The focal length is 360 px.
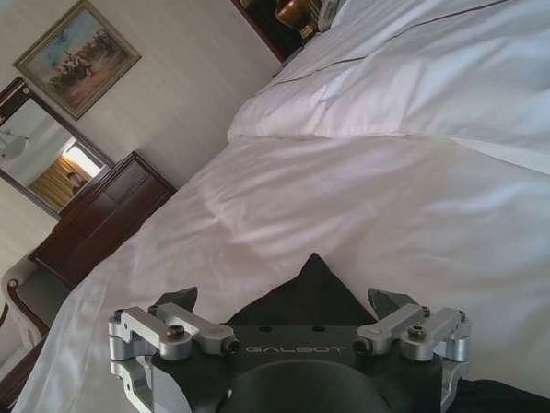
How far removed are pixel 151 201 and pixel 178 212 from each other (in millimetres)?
1960

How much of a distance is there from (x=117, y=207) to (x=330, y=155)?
2655mm

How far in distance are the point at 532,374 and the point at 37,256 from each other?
3280 millimetres

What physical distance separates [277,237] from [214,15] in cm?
334.2

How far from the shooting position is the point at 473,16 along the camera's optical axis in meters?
0.417

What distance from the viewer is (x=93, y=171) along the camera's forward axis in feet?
10.421

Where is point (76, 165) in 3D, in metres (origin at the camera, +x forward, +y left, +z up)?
(3.128, 1.757, 0.363)

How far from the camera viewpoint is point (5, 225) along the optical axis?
3060 millimetres

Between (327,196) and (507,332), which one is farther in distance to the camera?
(327,196)

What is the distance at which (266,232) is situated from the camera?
22.69 inches

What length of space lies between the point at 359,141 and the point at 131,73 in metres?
3.141

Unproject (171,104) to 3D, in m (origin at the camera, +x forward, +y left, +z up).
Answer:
(3.319, 0.955, 0.942)

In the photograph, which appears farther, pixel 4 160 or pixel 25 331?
pixel 4 160

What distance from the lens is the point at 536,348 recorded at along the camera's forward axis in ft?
0.679

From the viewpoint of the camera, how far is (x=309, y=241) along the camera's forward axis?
0.473 metres

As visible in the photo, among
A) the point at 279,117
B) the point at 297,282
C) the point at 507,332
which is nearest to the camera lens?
the point at 507,332

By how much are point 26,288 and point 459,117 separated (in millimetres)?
3135

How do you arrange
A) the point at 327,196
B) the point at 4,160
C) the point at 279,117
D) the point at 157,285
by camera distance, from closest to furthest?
the point at 327,196 < the point at 157,285 < the point at 279,117 < the point at 4,160

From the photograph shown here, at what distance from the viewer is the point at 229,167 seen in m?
1.067

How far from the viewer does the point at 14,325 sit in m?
3.094

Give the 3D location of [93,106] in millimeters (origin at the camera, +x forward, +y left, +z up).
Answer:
(3121, 1594, 879)

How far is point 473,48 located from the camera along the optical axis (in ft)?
1.181

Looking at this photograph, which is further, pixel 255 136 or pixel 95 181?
pixel 95 181
